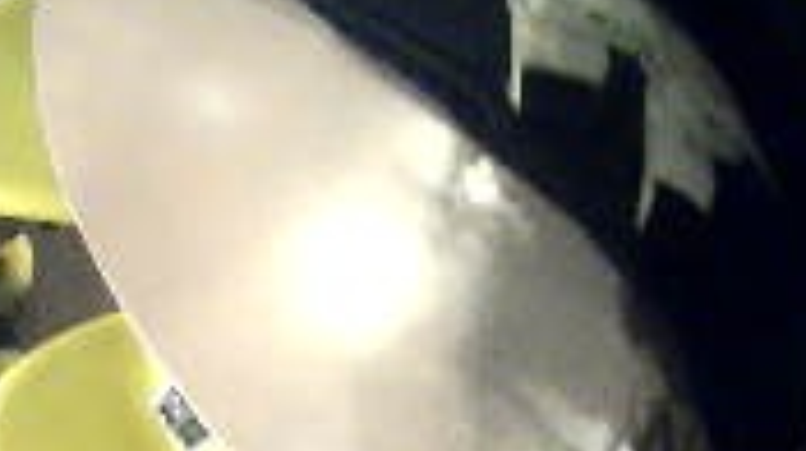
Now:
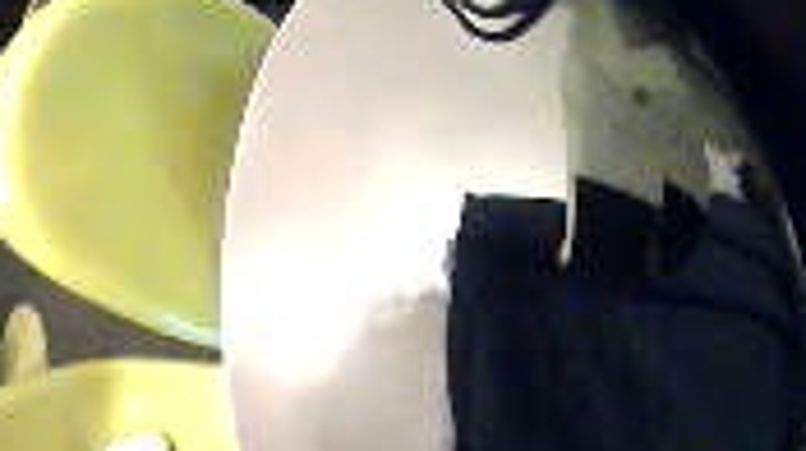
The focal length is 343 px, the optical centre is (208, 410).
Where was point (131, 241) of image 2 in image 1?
[46, 162]
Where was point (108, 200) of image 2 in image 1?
[20, 142]
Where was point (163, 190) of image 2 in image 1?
hidden
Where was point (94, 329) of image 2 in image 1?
hidden
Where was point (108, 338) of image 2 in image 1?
hidden
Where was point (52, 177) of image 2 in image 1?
out of view
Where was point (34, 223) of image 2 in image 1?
out of view
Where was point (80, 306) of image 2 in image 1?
hidden
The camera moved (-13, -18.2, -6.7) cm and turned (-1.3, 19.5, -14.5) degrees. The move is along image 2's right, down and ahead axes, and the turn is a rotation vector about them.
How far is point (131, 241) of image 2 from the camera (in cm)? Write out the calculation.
In image 1: (46, 162)
Lens distortion: too large to triangulate
Depth ≈ 31.8 cm
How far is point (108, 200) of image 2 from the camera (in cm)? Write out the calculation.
In image 1: (20, 142)
Lens distortion: too large to triangulate
Depth ≈ 29.3 cm
